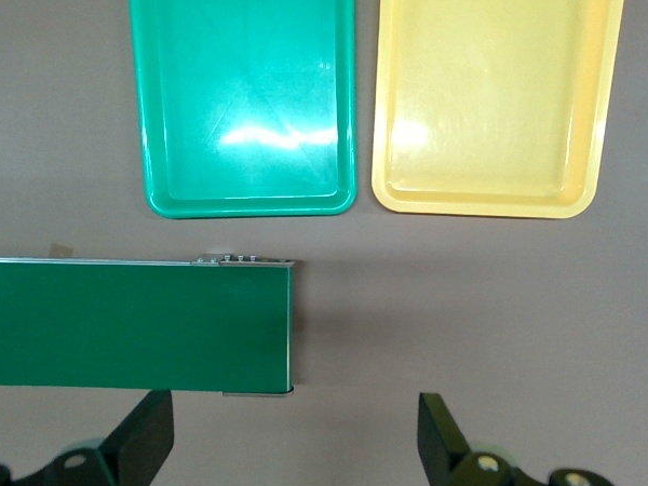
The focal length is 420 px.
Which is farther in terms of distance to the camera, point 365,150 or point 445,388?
point 445,388

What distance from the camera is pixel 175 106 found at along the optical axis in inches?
20.04

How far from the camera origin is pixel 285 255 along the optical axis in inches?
20.86

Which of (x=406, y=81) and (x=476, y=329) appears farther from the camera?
(x=476, y=329)

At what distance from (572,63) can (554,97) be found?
4.3 cm

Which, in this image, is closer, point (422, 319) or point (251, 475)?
point (422, 319)

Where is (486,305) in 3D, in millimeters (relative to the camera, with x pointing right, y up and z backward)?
(208, -80, -531)

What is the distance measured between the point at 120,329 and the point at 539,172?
533 millimetres

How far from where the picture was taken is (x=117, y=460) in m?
0.112

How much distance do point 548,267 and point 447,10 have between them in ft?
1.096

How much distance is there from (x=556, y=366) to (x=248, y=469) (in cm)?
43.7

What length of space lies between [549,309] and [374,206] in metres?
0.262

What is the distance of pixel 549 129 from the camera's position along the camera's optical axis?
50.2cm

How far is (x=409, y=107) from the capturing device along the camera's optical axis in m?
0.502

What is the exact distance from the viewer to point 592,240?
517 millimetres

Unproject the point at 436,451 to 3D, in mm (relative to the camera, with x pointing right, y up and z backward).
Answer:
(33, -62, -121)

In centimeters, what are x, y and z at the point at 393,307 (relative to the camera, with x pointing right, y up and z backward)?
(8.9, -8.3, -53.4)

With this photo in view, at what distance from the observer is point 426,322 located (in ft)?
1.758

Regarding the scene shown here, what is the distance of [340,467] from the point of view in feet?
1.855

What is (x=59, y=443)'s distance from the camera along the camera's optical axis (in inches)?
22.40

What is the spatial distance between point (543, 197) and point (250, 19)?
0.414 metres
